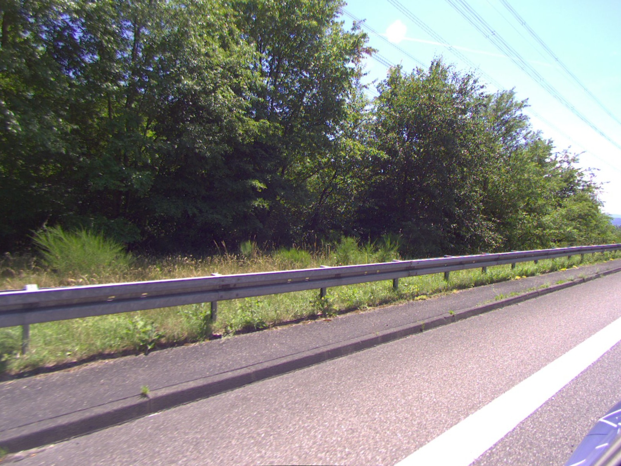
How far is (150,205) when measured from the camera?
11257 mm

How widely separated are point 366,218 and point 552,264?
826cm

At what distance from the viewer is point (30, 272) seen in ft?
26.3

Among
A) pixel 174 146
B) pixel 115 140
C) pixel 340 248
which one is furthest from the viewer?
pixel 340 248

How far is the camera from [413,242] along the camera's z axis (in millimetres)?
16474

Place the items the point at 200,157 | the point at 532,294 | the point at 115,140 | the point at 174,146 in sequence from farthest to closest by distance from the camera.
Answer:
1. the point at 200,157
2. the point at 174,146
3. the point at 115,140
4. the point at 532,294

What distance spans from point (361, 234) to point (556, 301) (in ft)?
29.7

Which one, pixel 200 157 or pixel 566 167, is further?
pixel 566 167

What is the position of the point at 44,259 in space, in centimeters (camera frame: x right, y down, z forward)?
(-483, 47, 691)

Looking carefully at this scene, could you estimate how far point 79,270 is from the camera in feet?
23.7

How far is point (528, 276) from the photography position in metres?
10.9

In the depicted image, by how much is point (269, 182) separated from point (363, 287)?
23.8ft

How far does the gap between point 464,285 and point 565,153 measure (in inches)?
1429

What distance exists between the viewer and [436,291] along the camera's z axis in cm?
776

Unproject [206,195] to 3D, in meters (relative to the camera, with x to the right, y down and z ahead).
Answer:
(-3.33, -1.17, 12.26)

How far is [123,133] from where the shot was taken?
10.5m

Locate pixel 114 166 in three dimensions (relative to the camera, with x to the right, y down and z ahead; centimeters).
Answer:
(-510, -167, 992)

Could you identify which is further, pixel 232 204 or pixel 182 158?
pixel 232 204

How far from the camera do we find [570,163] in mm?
38045

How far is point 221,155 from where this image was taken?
1150 centimetres

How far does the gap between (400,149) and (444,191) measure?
305cm

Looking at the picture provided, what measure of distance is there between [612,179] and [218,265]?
1588 inches

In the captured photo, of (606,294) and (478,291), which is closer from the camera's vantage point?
(478,291)
